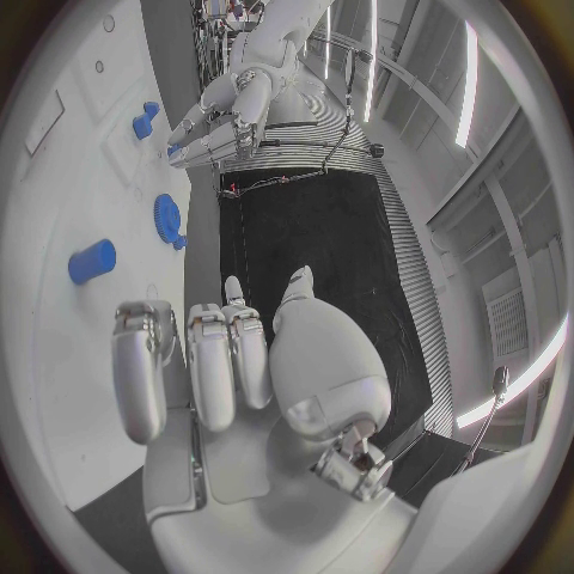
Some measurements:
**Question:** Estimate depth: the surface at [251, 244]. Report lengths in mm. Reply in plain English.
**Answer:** The camera sees the surface at [251, 244] at a depth of 1058 millimetres.

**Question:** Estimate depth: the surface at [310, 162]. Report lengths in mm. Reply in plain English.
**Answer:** The camera sees the surface at [310, 162] at a depth of 1156 millimetres.

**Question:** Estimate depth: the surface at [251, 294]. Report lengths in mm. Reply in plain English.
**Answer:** The camera sees the surface at [251, 294] at a depth of 1009 millimetres.

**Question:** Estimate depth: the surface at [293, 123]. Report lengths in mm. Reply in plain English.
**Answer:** The camera sees the surface at [293, 123] at a depth of 540 millimetres.

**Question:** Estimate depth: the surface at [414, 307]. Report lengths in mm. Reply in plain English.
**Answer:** The camera sees the surface at [414, 307] at a depth of 1172 millimetres.

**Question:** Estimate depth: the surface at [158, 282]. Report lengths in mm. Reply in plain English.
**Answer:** The camera sees the surface at [158, 282] at a depth of 181 millimetres.

